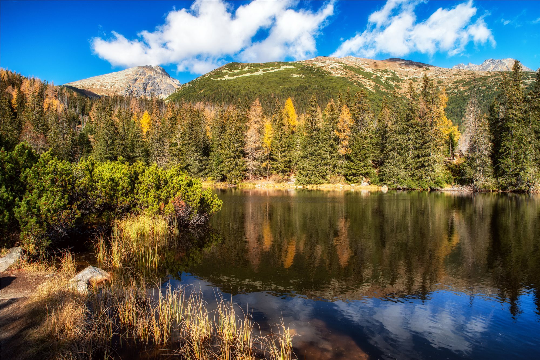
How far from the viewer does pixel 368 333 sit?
794 cm

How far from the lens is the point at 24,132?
79.2 metres

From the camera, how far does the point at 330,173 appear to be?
63.6m

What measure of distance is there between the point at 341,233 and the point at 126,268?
1325 cm

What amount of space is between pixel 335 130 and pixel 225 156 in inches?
1001

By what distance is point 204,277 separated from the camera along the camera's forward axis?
11.9 meters

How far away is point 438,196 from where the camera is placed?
45000 millimetres

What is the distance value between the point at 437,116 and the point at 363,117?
15.5 metres

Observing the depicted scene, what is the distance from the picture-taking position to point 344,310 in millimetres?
9250

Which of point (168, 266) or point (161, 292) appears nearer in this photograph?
point (161, 292)

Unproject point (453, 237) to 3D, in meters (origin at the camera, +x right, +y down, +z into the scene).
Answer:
(11.75, 3.72, 18.78)

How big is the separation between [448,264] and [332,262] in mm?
5424

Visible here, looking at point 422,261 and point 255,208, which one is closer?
point 422,261

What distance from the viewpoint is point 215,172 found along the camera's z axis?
68.4 metres

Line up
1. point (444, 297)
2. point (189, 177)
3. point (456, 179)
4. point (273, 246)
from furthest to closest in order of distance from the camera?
point (456, 179) → point (189, 177) → point (273, 246) → point (444, 297)

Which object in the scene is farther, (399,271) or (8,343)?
(399,271)

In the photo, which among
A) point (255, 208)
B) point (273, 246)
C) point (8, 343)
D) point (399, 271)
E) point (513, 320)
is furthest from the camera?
point (255, 208)

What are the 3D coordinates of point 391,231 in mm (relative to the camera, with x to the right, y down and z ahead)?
(8448, 3626, 20422)

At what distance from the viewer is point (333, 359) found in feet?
22.1

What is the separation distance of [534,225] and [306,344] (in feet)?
79.3

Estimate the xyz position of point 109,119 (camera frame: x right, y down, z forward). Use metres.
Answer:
(-43.76, -16.63, 79.94)

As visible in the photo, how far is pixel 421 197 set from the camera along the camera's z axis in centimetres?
4409

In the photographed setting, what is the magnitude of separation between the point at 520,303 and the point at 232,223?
17.4 meters
